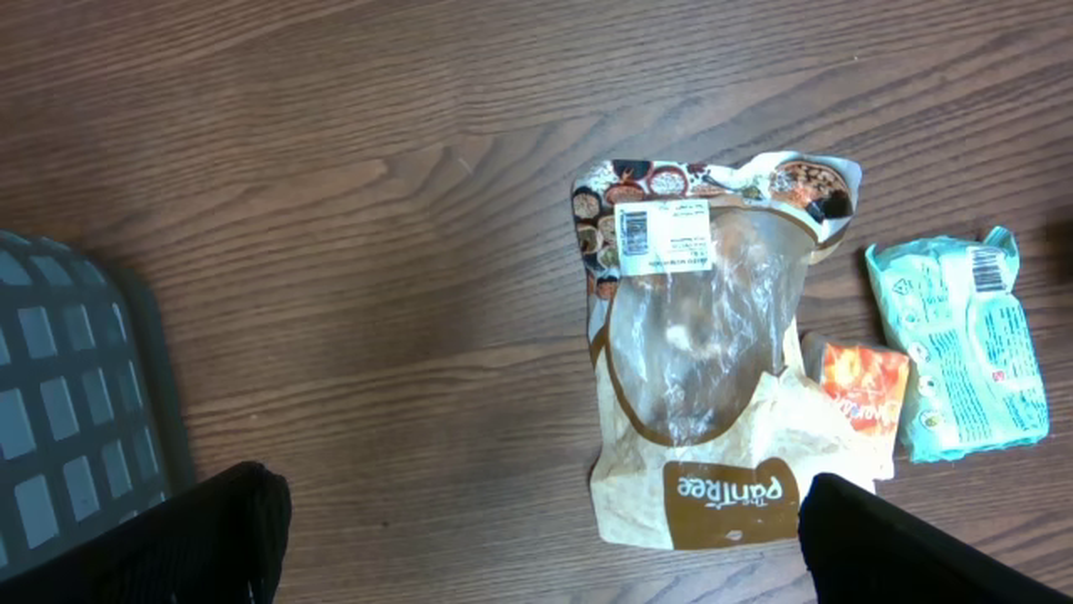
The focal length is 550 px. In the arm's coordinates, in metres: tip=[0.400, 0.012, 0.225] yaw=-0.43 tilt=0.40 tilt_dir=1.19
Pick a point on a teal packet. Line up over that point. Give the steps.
Teal packet: at (974, 410)
Going straight down, the gripper lands at: (545, 340)
Error right in the picture: about 0.231 m
Error up in the picture: about -0.033 m
Picture right, in the arm's axes = (cos(yaw), sin(yaw)) = (cos(-0.43), sin(-0.43)) = (0.909, -0.417)
Picture up, in the arm's axes = (-sin(yaw), cos(yaw)) = (0.417, 0.909)
Move = error right * picture right + error up * picture up = 0.231 * (0.909, -0.417) + (-0.033) * (0.417, 0.909) = (0.196, -0.126) m
Target = tip + move = (0.400, 0.012) + (0.196, -0.126) = (0.596, -0.114) m
Distance to move = sqrt(0.196^2 + (-0.126)^2) = 0.233 m
Lined up before moving (within 0.02 m)? 0.233 >= 0.02, so no
